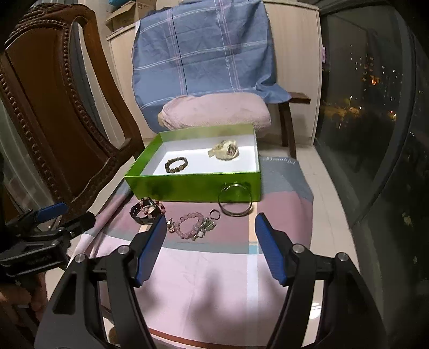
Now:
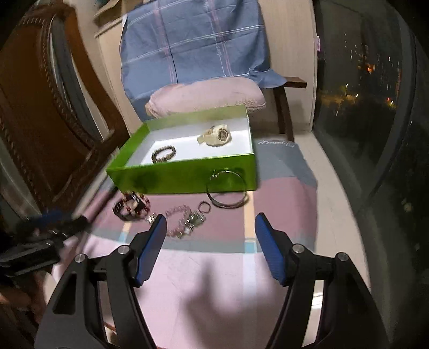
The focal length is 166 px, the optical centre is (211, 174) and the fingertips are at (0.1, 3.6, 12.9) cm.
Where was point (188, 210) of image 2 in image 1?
[201, 217]
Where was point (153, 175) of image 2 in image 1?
[168, 184]
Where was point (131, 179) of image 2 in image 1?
[147, 186]
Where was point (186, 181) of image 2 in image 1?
[199, 191]
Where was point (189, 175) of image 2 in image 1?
[202, 186]
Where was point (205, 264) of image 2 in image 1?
[215, 263]
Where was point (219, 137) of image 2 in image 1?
[228, 152]
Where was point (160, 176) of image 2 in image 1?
[175, 185]
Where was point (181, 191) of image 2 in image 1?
[194, 200]
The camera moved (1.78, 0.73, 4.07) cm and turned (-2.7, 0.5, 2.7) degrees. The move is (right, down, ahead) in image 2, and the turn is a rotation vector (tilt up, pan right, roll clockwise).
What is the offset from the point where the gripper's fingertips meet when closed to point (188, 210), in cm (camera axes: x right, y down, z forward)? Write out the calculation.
Match in image 1: (201, 217)
Lens distortion: small
With the camera's turn undone = (201, 217) rotated by (2.7, -0.5, -2.7) degrees = (201, 209)
Parallax in x = 201 − 188 = 13 px
Pixels from centre = 201 − 211 = -10 px
Depth = (focal length × move right − pixels from centre × move ahead) / parallax = (166 × 1.78 − (-10) × 4.07) / 13 = (295.48 − (-40.7)) / 13 = 336.18 / 13 = 25.9 cm
Right of the camera ≈ -3.8 cm
Down from the camera ≈ 5.9 cm
From the fingertips = (right, down, depth) − fingertips = (-3.8, 5.9, 25.9) − (0.1, 3.6, 12.9) = (-3.9, 2.3, 13.0) cm
If I closed now, would that point be between the fingertips? no
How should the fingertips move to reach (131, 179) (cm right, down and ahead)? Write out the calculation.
Match in image 1: (147, 186)
Lens distortion: too large to triangulate
Depth by eye ≈ 27.7 cm
Right of the camera ≈ -14.7 cm
Down from the camera ≈ 0.9 cm
From the fingertips = (right, down, depth) − fingertips = (-14.7, 0.9, 27.7) − (0.1, 3.6, 12.9) = (-14.8, -2.7, 14.8) cm
If I closed now, would that point be between the fingertips? no
